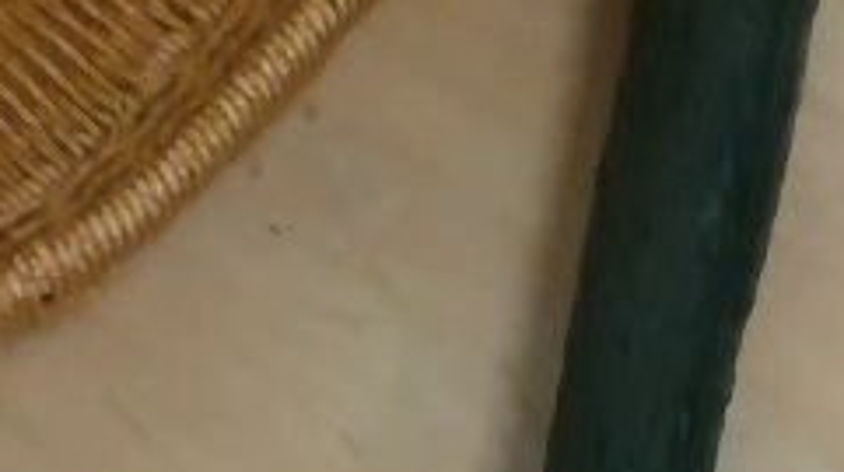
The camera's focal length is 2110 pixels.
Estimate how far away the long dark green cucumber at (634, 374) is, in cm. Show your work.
Physical size ≈ 3.4 cm
Opposite edges: (563, 360), (731, 395)
Size in pixels = sqrt((731 - 563)^2 + (395 - 360)^2) = 172 px
Depth = focal length * physical size / size in pixels = 2110 * 3.4 / 172 = 41.7 cm
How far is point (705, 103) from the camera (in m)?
0.437
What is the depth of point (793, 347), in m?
0.459
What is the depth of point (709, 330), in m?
0.425
